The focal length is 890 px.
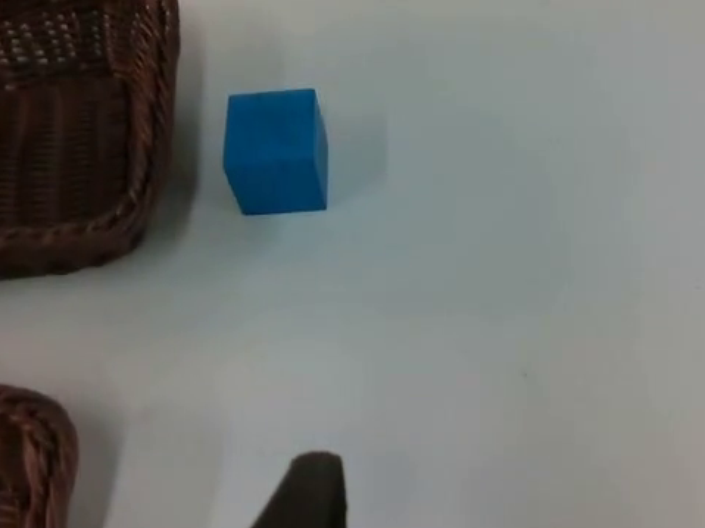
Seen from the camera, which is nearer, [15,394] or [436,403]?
[15,394]

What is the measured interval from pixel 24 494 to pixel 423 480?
0.19 m

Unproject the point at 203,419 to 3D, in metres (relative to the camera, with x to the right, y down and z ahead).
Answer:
(-0.075, 0.079, 0.456)

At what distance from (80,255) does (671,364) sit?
30.9 cm

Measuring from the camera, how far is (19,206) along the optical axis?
1.711ft

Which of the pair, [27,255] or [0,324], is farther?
[0,324]

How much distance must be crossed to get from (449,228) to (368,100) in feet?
0.35

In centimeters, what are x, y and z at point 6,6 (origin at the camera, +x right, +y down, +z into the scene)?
(-20.3, -15.2, 54.2)

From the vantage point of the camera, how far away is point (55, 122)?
21.76 inches

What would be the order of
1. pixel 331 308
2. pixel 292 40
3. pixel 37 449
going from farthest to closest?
pixel 292 40, pixel 331 308, pixel 37 449

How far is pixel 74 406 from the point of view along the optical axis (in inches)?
18.43

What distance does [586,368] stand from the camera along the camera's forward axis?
446 mm

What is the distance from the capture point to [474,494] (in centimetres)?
42.0

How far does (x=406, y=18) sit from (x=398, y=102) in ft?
0.23

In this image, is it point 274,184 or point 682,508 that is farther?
point 274,184

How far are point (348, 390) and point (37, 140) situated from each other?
0.25 m

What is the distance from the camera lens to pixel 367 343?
18.40 inches

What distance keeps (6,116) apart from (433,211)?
26.8cm

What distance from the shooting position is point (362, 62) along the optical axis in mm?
572

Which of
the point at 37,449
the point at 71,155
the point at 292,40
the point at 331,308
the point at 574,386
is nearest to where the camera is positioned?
the point at 37,449

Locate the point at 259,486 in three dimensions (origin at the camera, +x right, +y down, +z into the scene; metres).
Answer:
(-0.045, 0.107, 0.435)

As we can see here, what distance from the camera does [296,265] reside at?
0.50 m

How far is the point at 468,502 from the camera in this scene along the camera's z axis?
0.42 meters
